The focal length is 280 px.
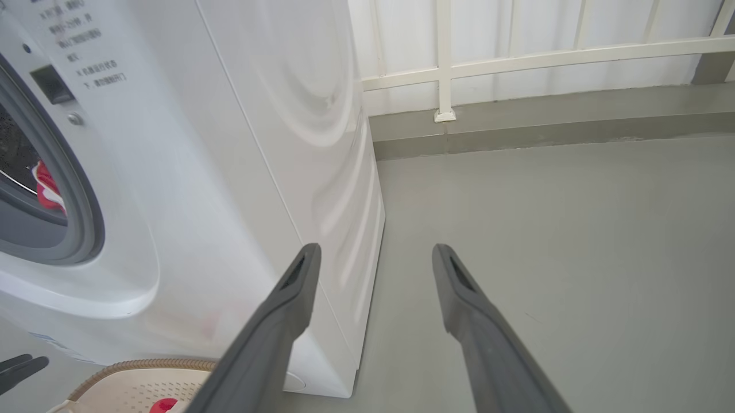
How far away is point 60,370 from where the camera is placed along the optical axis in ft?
1.837

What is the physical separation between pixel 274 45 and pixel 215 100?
0.095m

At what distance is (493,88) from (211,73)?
1.071 metres

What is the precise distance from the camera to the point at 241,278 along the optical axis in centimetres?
23.2

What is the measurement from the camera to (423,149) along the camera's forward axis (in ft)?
3.107

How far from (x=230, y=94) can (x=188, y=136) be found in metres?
0.045

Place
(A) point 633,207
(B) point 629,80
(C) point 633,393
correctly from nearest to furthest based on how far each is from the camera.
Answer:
(C) point 633,393, (A) point 633,207, (B) point 629,80

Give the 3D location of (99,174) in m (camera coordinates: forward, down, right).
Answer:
(0.210, -0.025, -0.208)

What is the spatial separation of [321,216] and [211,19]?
0.664 ft

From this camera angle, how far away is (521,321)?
45.8 cm

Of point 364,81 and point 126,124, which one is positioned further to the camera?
point 364,81

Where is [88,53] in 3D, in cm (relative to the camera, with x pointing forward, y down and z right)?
(13.1, -7.6, -13.8)

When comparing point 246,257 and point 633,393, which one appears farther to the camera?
point 633,393

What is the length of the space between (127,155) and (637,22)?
1248 millimetres

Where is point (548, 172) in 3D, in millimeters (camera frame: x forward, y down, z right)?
(753, -91, 486)

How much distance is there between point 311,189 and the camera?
0.974 feet

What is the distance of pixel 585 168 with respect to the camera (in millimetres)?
734

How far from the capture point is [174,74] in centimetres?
14.2

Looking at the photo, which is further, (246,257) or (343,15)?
(343,15)

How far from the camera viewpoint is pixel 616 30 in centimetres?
81.3

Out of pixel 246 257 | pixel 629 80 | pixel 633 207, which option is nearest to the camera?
pixel 246 257

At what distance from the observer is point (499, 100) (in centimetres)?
103.9

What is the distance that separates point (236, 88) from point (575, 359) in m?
0.536
